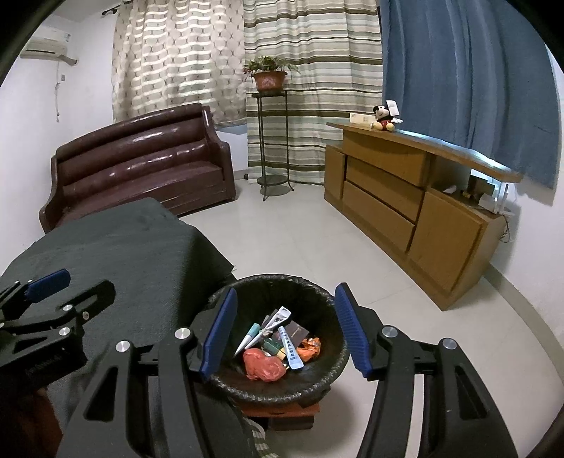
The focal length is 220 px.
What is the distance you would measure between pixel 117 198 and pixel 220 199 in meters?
0.884

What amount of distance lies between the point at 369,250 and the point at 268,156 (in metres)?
1.318

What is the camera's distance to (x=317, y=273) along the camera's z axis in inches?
41.91

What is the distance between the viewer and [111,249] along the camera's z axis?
293 mm

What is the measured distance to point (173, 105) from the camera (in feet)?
5.368

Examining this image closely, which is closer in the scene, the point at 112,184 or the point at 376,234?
the point at 376,234

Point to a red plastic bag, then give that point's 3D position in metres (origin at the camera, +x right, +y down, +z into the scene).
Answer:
[263, 365], at (-0.035, 0.200, 0.291)

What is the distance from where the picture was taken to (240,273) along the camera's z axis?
42.94 inches

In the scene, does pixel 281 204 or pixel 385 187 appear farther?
pixel 281 204

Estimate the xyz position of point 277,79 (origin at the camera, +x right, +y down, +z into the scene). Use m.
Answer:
(-0.066, -1.201, 1.324)

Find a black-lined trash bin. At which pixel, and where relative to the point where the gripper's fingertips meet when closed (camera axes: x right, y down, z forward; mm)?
(325, 373), offset (50, 137, 102)

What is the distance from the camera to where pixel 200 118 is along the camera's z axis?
1788mm

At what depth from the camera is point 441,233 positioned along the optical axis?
0.707m

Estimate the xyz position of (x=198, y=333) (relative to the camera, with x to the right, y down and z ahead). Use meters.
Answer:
(-0.035, 0.039, 0.075)

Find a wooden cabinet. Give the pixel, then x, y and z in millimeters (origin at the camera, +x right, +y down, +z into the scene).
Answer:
(405,197), at (556, -184, 881)

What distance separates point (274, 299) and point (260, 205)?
4.607ft

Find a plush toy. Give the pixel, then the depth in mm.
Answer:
(384,118), 1036 mm

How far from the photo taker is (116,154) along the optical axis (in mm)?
1429

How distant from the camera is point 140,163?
5.106 feet

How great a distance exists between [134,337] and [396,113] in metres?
1.418

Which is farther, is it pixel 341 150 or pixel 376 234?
pixel 341 150
